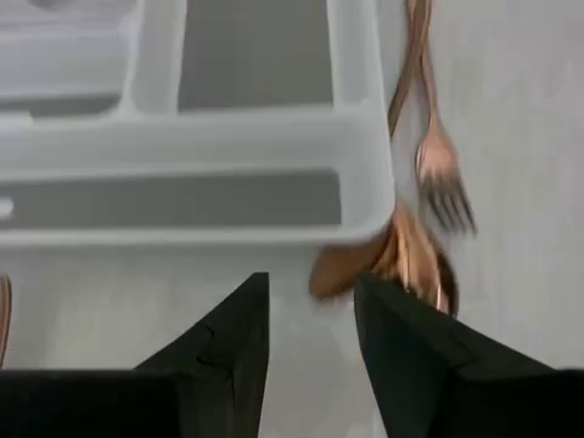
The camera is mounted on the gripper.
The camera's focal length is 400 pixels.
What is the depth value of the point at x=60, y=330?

8 inches.

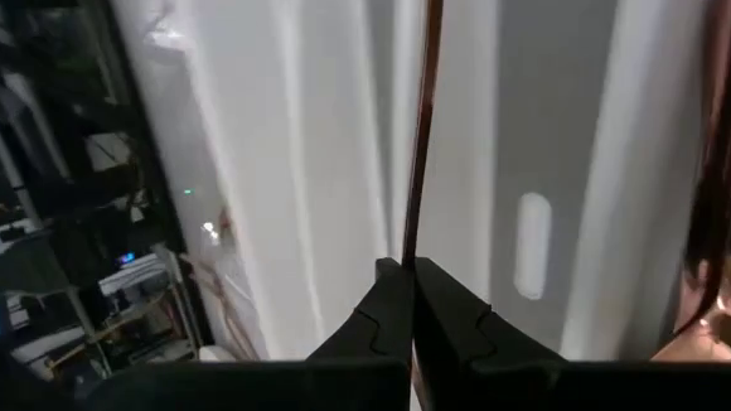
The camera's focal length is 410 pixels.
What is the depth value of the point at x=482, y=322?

3 inches.

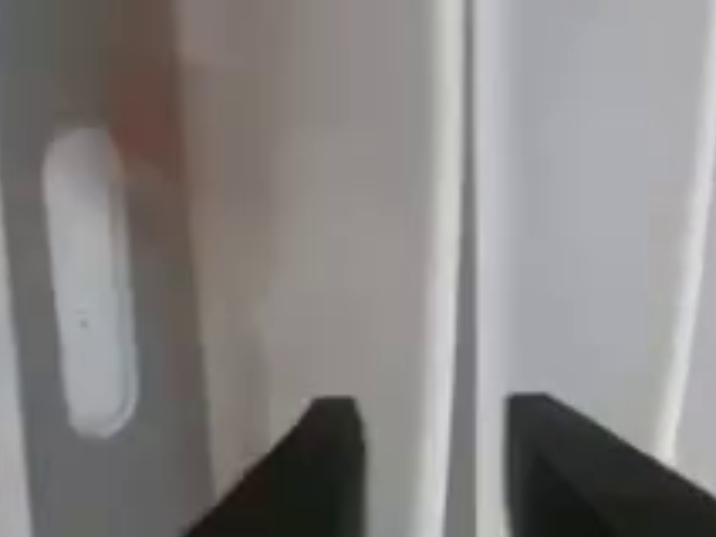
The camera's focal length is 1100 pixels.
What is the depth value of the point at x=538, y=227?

8 inches.

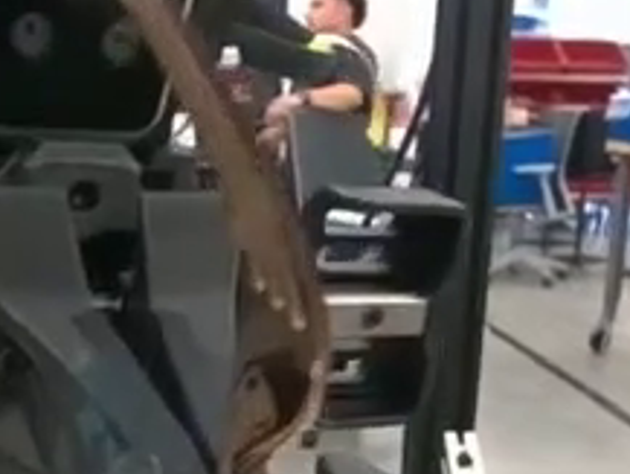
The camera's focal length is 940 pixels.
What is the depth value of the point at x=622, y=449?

124 inches.

